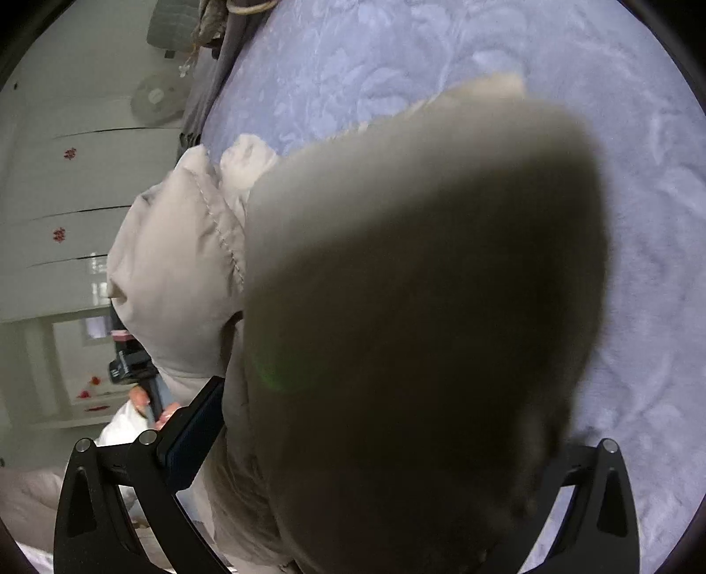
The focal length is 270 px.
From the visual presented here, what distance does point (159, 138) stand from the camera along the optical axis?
4.565 ft

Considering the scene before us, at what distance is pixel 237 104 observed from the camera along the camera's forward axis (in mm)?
382

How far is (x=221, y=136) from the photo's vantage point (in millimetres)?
452

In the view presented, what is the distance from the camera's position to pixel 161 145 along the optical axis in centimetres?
141.8

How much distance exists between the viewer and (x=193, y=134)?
708 mm

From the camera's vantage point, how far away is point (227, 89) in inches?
17.83
